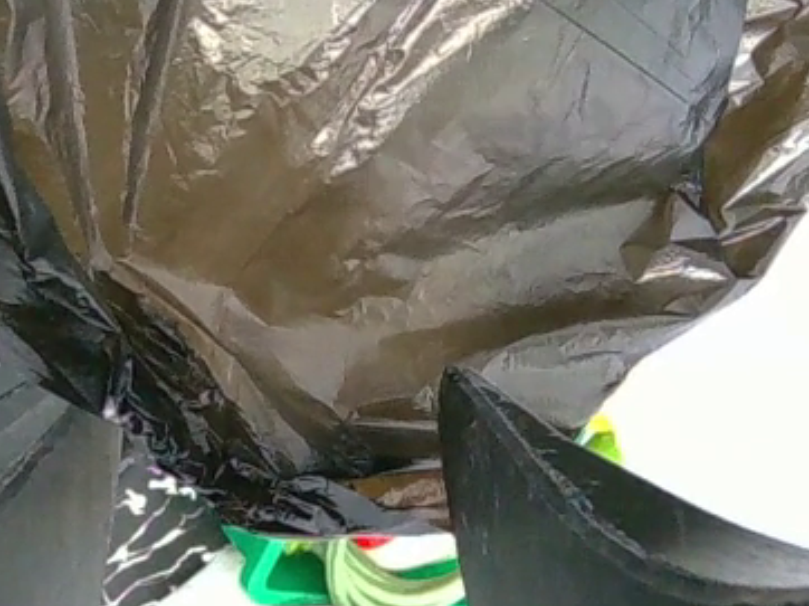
**Question:** Given the gripper's current pointing direction, how far ahead of the fingertips is the trash bag located at 322,68?
**Answer:** 0.031 m.

**Question:** how far left-right is the trash bag located at 322,68 relative to the hand
**Answer:** Right: 0.006 m.

